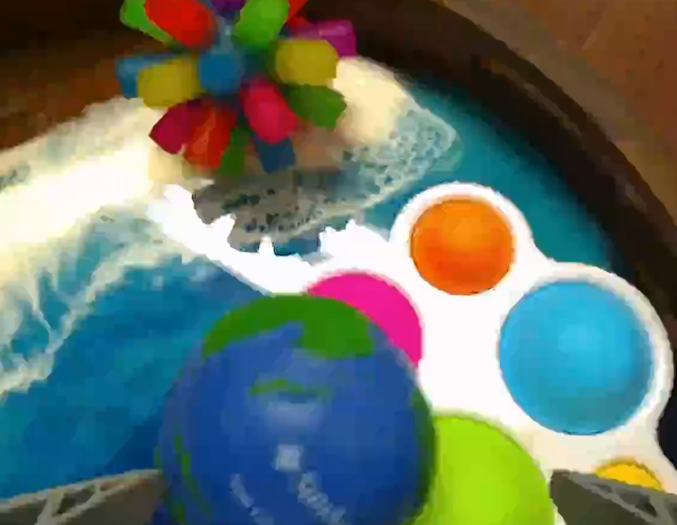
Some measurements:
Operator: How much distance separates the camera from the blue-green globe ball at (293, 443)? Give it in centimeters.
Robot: Depth: 10.9 cm.
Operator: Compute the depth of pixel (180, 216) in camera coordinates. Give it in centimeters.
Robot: It's roughly 20.7 cm from the lens.
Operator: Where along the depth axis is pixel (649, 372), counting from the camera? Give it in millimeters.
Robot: Roughly 170 mm.
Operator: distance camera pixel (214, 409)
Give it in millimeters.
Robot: I'd say 115 mm.
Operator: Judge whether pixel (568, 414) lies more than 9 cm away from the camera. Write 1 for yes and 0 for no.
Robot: 1
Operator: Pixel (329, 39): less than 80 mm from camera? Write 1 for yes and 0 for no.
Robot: 0
